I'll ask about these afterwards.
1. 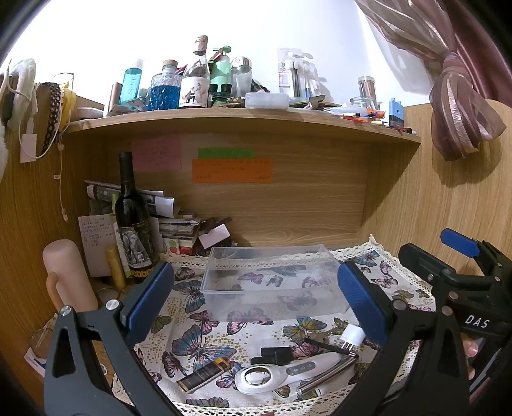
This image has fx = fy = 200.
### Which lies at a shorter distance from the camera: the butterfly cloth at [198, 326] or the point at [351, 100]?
the butterfly cloth at [198, 326]

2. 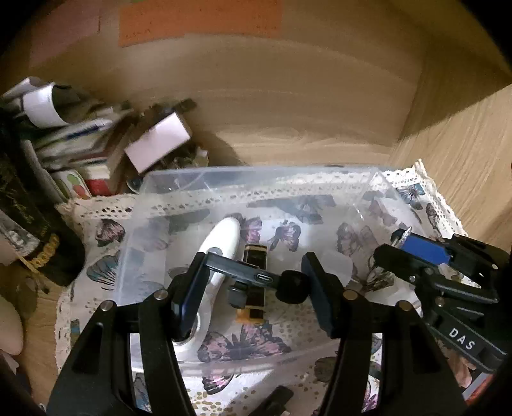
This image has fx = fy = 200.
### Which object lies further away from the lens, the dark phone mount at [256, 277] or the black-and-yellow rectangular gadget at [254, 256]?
the black-and-yellow rectangular gadget

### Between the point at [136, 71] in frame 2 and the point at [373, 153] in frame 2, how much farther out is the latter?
roughly 7.5 in

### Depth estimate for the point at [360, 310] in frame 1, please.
roughly 3.0 in

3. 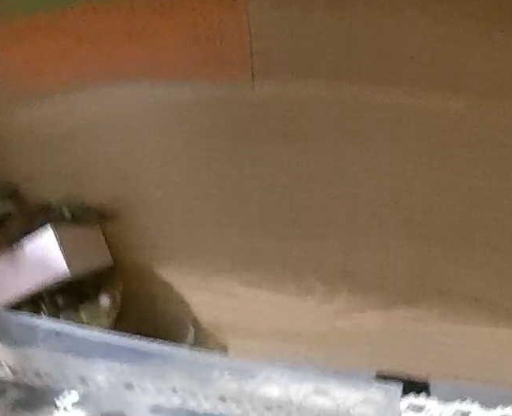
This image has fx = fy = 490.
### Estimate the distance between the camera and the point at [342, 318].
roughly 14.2 in

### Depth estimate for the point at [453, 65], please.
roughly 11.3 in

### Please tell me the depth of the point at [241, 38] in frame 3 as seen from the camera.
roughly 12.1 in

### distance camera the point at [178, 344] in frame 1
roughly 9.0 in

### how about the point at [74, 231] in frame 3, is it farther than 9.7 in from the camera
yep

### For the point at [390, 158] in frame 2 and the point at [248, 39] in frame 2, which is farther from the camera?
the point at [390, 158] in frame 2

